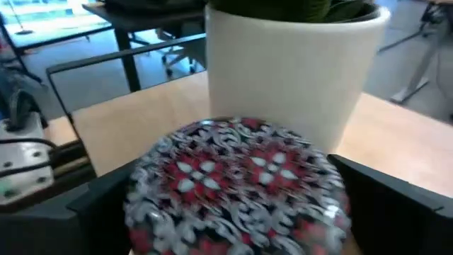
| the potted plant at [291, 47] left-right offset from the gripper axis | 12 mm to the right |
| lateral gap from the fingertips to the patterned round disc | 7 mm to the left |
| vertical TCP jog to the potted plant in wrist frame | 54 mm up |
